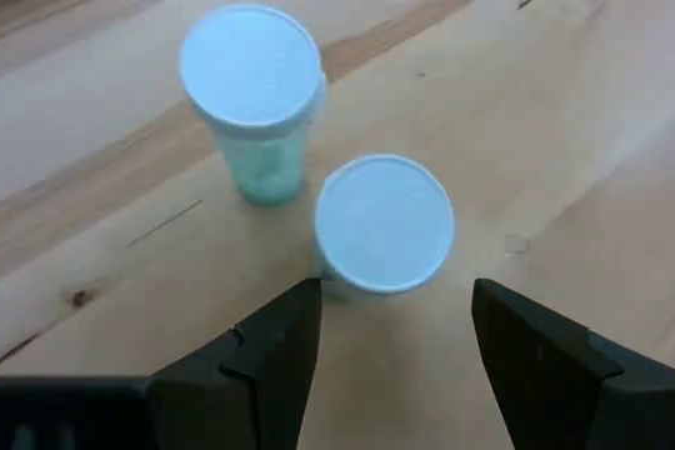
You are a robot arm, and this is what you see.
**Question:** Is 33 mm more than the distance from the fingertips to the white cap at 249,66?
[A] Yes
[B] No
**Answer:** [B]

